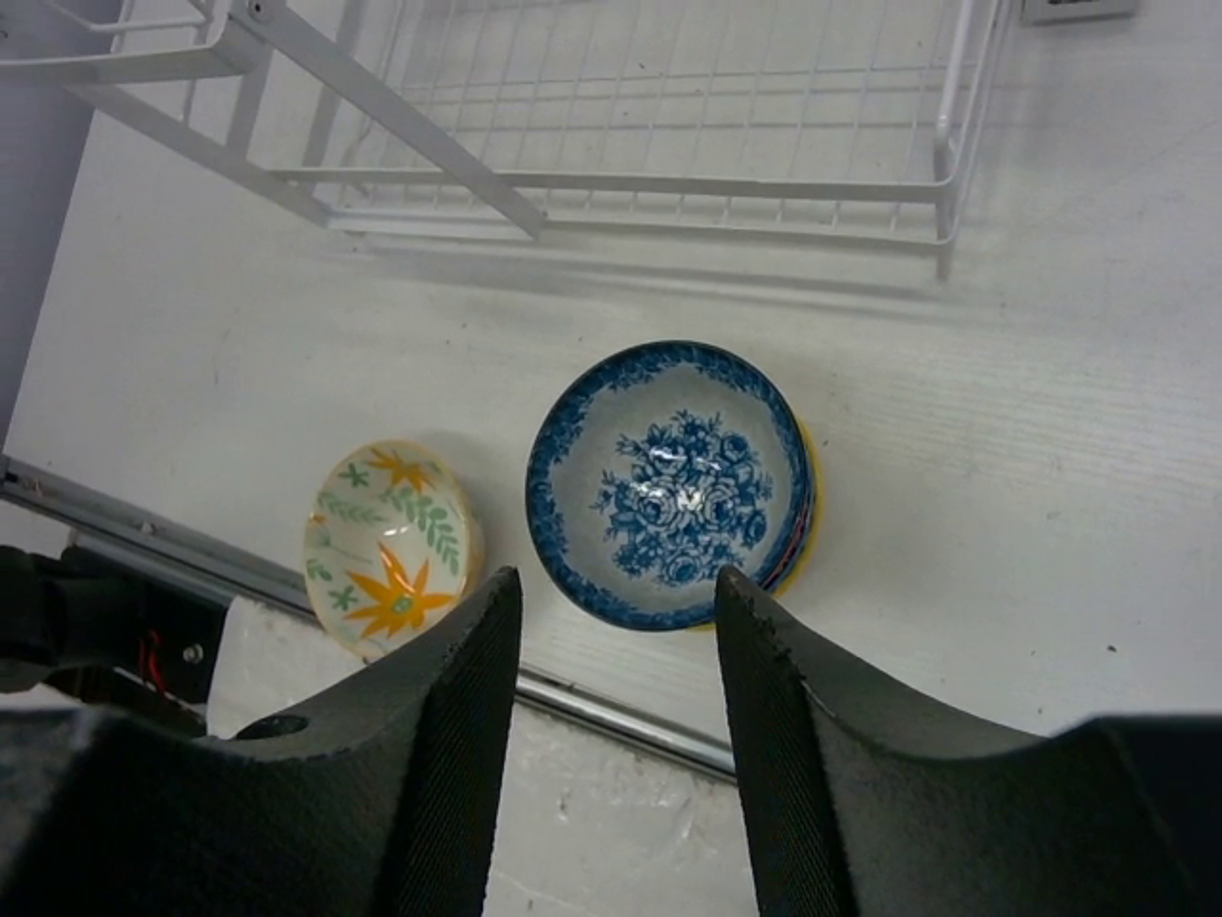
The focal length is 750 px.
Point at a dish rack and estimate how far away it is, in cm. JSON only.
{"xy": [816, 123], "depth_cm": 39.4}
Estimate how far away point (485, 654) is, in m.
0.105
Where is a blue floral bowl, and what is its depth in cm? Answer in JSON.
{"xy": [669, 472], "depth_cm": 33.6}
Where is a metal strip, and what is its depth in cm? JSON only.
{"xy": [117, 530], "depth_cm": 58.5}
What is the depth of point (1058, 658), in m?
0.320
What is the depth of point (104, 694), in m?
0.569
